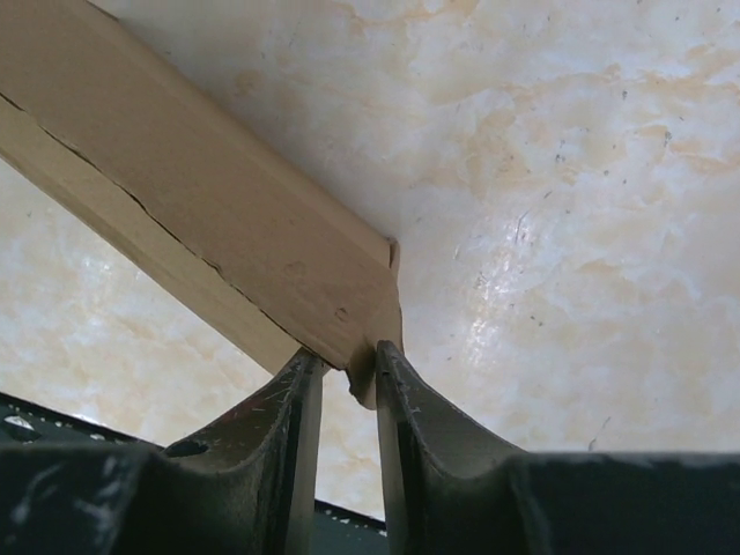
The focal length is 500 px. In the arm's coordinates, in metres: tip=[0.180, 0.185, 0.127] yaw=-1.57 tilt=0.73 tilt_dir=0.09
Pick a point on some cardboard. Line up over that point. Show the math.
Cardboard: pixel (32, 69)
Going straight down, the gripper lands at: (349, 349)
Offset right in the picture: about -0.095 m
Offset up in the picture: about 0.083 m
Picture right, in the arm's axes = (cos(yaw), sin(yaw)) = (cos(-1.57), sin(-1.57)) = (0.001, -1.000)
Picture up, in the arm's axes = (-sin(yaw), cos(yaw)) = (1.000, 0.001)
Move = offset right * picture right + offset up * picture up = -0.095 * (0.001, -1.000) + 0.083 * (1.000, 0.001) = (0.083, 0.095) m
Target = tip + move = (0.180, 0.185) + (0.083, 0.095) = (0.263, 0.280) m
Distance to move = sqrt(0.083^2 + 0.095^2) = 0.126 m
Already lined up (within 0.02 m)? 0.126 >= 0.02, so no
